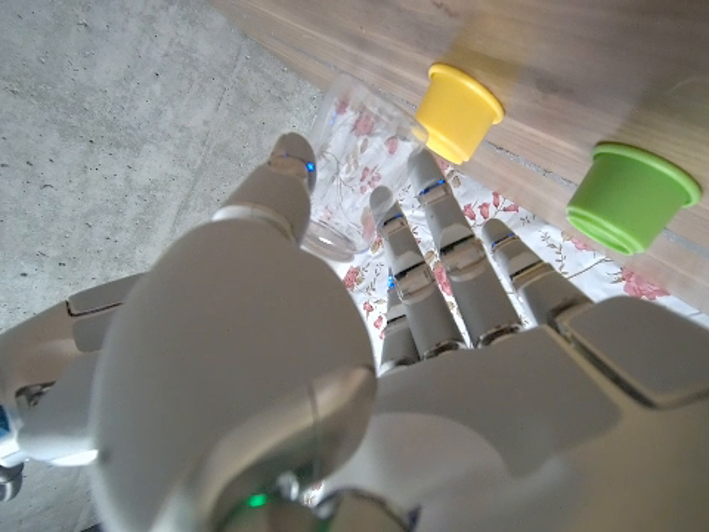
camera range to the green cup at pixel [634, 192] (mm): 134
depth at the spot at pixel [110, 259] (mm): 752
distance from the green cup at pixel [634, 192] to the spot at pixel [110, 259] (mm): 888
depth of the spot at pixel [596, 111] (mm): 129
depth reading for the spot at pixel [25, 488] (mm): 915
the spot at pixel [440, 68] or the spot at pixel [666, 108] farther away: spot at pixel [440, 68]
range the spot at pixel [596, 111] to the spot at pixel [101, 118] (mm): 752
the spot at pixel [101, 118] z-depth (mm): 625
